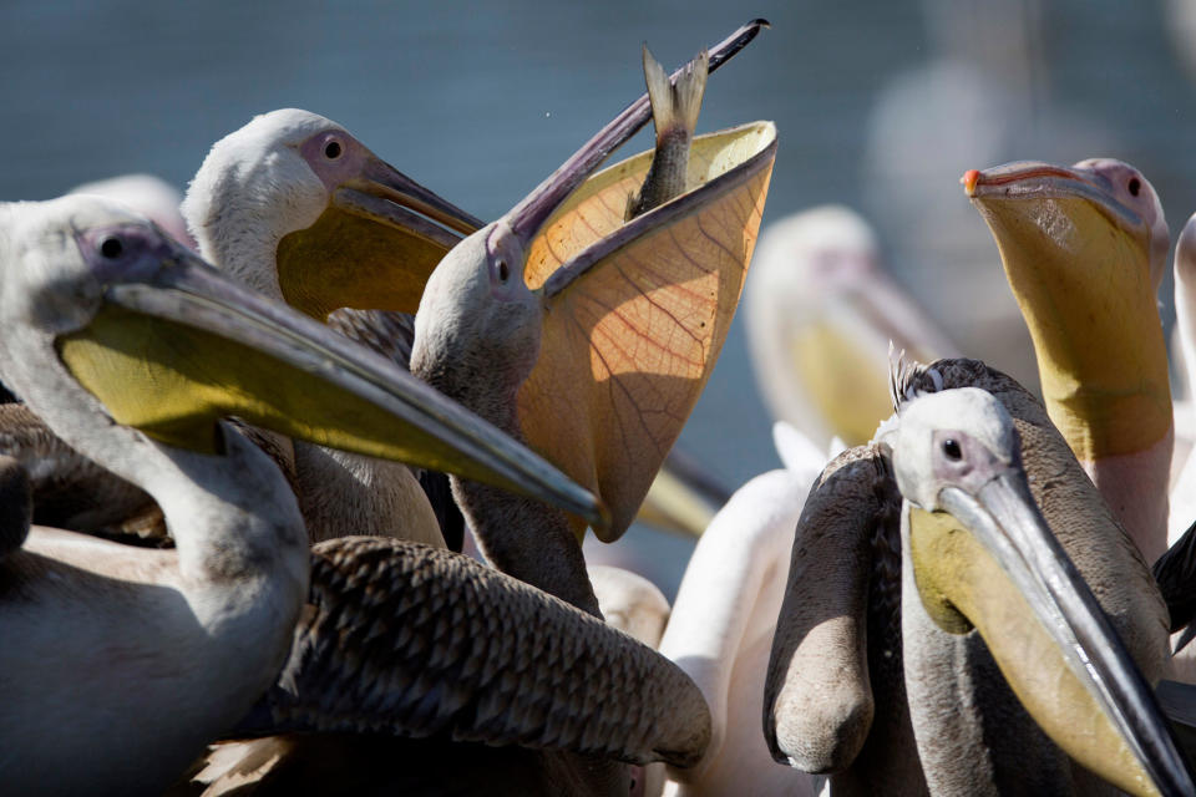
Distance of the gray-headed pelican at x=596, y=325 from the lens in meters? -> Estimated at 1.54 m.
